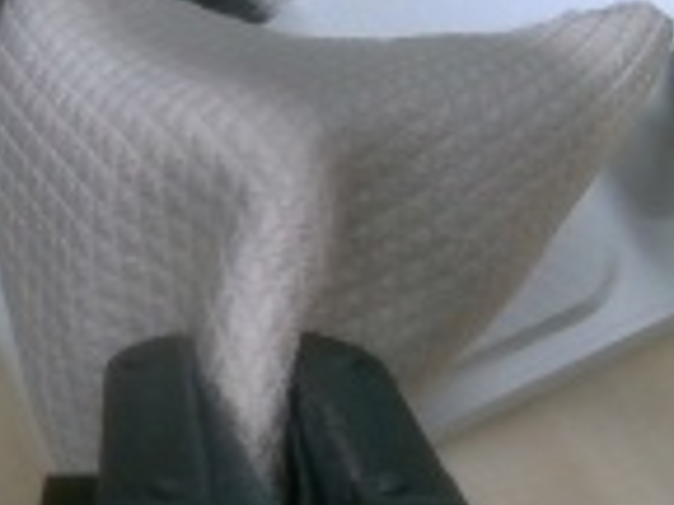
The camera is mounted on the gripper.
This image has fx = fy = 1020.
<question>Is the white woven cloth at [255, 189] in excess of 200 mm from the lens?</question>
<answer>No</answer>
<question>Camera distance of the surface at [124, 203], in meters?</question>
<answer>0.094 m</answer>
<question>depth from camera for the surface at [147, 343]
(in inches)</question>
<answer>3.6 in</answer>
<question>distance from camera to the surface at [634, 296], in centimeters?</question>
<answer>17.1 cm</answer>
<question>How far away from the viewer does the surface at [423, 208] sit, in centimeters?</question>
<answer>9.7 cm</answer>
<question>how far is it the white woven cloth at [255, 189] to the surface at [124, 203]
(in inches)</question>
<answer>0.5 in</answer>
